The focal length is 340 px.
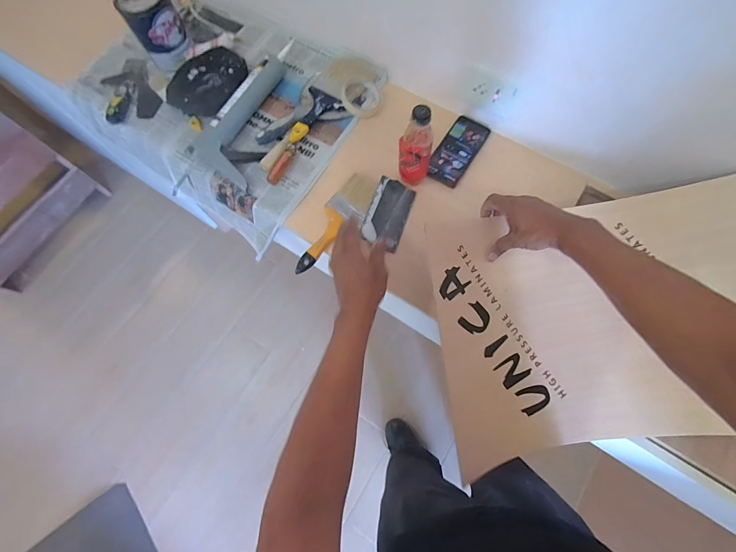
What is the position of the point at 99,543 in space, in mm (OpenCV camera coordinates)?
(-985, 985, 1246)

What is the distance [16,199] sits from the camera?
4.213 ft

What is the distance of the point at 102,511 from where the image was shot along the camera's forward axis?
125.0 centimetres

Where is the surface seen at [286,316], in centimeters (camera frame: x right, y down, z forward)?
(-34.4, 16.9, 142.9)

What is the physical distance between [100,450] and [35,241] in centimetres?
90.3

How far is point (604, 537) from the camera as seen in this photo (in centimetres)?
98.2

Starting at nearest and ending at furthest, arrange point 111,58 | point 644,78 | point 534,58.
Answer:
point 644,78
point 534,58
point 111,58

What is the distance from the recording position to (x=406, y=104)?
0.76 metres

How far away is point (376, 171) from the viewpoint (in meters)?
0.71

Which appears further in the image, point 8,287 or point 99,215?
point 99,215

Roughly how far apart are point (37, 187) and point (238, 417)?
1.20 m

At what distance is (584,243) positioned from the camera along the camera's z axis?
0.42 m

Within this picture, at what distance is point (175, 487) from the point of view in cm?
128.9

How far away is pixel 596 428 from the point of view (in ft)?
1.88

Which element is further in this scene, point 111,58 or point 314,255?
point 111,58

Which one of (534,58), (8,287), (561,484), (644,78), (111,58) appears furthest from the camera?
(8,287)

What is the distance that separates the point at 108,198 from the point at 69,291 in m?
0.48

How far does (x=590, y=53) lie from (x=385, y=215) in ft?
1.35

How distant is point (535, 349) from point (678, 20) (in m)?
0.49

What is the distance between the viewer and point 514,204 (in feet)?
1.69

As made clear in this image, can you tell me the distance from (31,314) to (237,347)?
0.95 m

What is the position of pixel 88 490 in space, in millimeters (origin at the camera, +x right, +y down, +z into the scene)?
(-1024, 785, 1242)

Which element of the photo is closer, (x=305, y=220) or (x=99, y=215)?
(x=305, y=220)
